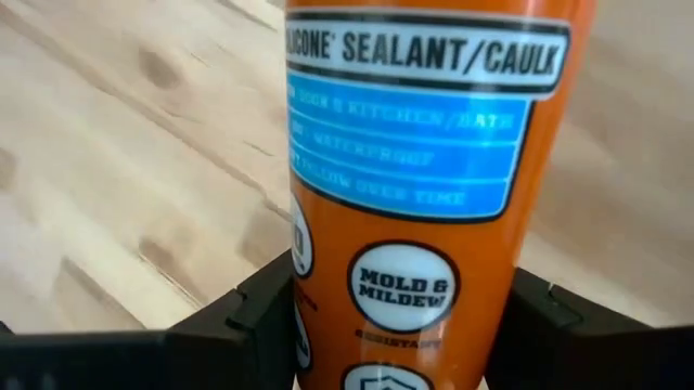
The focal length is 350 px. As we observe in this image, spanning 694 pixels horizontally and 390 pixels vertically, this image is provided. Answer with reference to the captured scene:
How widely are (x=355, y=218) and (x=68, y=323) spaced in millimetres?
311

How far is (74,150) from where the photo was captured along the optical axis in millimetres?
242

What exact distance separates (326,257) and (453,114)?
0.104 ft

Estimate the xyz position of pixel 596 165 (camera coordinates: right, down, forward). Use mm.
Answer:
(104, -14, 148)

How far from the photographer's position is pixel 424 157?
0.162 feet

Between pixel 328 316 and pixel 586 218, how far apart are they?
0.14 metres

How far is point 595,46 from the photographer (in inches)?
5.66

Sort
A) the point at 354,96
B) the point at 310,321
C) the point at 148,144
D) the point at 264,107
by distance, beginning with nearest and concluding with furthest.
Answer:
the point at 354,96, the point at 310,321, the point at 264,107, the point at 148,144

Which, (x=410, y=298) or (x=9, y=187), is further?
(x=9, y=187)

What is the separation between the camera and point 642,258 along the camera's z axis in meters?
0.14

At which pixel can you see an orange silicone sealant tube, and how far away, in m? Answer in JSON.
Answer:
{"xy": [425, 163], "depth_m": 0.050}

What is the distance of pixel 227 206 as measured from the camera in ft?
0.68

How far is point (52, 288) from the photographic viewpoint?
0.861 ft

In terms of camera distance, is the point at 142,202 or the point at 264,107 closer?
the point at 264,107

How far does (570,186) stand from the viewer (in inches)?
5.96

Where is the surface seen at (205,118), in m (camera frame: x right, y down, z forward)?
(-0.088, -0.047, 0.206)

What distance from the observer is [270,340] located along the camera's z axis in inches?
2.59

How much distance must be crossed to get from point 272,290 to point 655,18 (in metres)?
0.17
